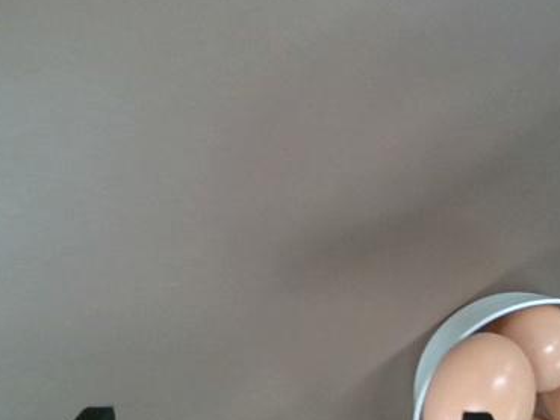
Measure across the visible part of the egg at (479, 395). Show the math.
Actual span ≈ 5.0 cm
Endpoints: (422, 414), (533, 379)
Span in pixels = √((533 − 422)² + (414 − 379)²) = 116 px
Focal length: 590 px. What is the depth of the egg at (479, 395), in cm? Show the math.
Depth = focal length × actual span / span in pixels = 590 × 5.0 / 116 = 25.4 cm
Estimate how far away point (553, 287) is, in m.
0.30
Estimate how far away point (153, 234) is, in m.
0.27
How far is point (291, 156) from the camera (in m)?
0.27
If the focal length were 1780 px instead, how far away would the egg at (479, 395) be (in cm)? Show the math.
Depth = focal length × actual span / span in pixels = 1780 × 5.0 / 116 = 76.7 cm
